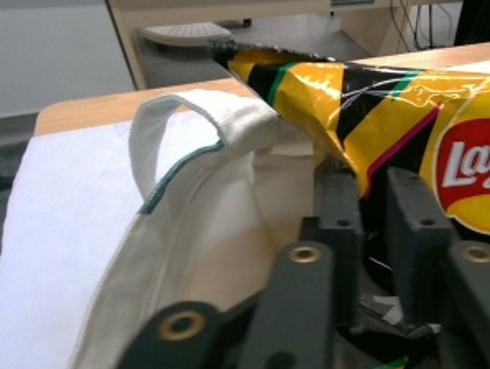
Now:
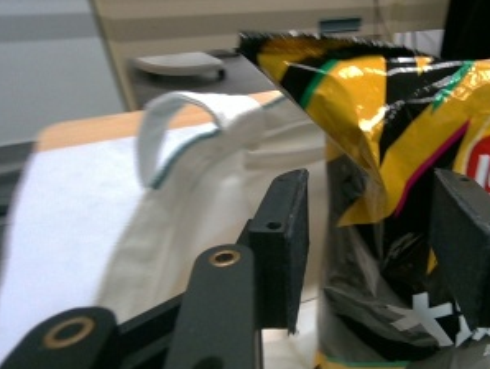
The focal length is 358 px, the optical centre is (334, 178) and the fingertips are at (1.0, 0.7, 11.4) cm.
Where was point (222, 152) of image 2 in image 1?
[226, 159]
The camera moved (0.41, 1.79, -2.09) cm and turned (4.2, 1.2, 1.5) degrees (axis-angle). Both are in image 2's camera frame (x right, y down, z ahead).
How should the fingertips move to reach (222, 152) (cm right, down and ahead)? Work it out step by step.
Same point in image 1: (226, 159)
Lens distortion: small
Without the rotation = (226, 159) rotated by (-4.2, -1.2, -1.5) degrees = (218, 188)
Disparity in y = 188 - 152 = 36 px
Pixels from centre = 188 - 178 = 10 px
Depth = (focal length * move down - pixels from centre * move ahead) / disparity = (358 * 1.79 - 10 * (-2.09)) / 36 = (640.82 - (-20.9)) / 36 = 661.72 / 36 = 18.4 cm
Right of the camera = (x - centre x) * depth / focal length = (222 - 334) * 18.4 / 358 = -5.8 cm
Down from the camera = (y - centre y) * depth / focal length = (152 - 178) * 18.4 / 358 = -1.3 cm
Offset = (right, down, depth) - fingertips = (-5.8, -1.3, 18.4) - (1.0, 0.7, 11.4) = (-6.8, -2.0, 7.0) cm
Between the fingers? no
